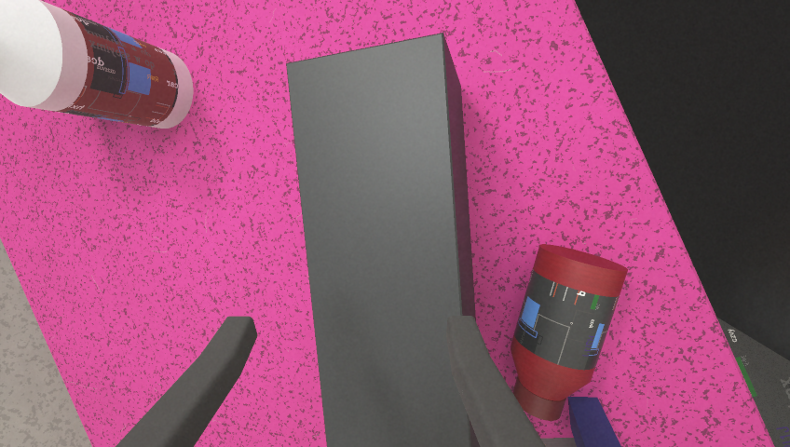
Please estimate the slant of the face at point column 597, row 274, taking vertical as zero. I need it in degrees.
81°
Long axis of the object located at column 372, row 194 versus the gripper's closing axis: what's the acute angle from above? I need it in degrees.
85°
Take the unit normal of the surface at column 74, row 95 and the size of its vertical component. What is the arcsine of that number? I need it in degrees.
1°
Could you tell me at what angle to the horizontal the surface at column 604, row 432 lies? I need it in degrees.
90°
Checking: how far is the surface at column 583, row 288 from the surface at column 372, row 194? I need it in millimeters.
124 millimetres
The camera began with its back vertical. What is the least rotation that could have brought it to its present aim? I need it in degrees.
74°
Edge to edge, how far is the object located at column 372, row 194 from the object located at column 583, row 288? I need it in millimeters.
21 millimetres
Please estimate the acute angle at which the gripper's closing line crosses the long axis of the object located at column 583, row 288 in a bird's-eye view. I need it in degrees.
77°
